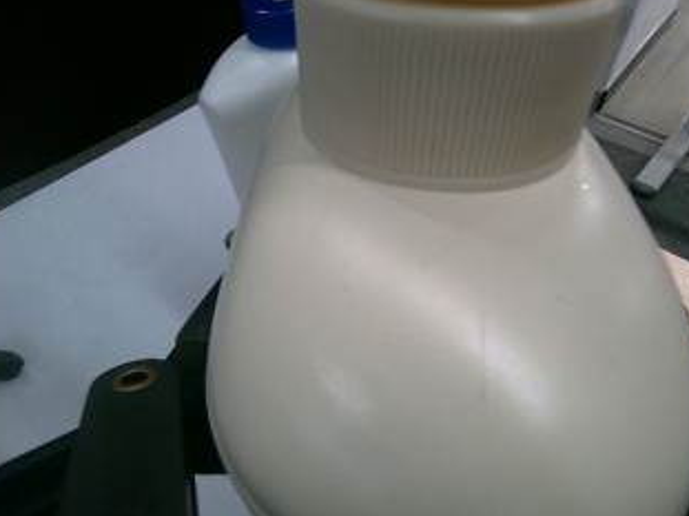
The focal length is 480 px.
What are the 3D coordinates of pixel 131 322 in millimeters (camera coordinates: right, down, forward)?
(-166, 50, 386)

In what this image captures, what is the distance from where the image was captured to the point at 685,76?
1.65 m

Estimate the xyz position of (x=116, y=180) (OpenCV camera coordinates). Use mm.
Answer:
(-228, -78, 494)

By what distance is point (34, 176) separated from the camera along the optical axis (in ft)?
4.63

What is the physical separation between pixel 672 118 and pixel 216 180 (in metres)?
1.62

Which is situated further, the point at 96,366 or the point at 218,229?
the point at 218,229

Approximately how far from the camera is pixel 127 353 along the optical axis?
369mm

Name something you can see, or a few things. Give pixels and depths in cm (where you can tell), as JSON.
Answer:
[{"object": "blue cap", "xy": [271, 21], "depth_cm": 22.0}, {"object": "cream pump bottle", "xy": [455, 357]}]

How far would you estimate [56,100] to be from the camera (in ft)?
4.44

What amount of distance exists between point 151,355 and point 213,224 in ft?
0.44

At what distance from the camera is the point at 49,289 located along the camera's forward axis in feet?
1.35

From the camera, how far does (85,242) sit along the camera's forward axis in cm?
44.3

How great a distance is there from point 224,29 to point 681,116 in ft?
5.04

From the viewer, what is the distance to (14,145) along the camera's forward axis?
1331mm

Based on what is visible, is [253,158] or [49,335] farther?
[49,335]

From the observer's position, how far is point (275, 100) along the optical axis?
0.23 meters

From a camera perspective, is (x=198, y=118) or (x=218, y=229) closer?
(x=218, y=229)

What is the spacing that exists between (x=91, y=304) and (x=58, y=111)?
121.8cm
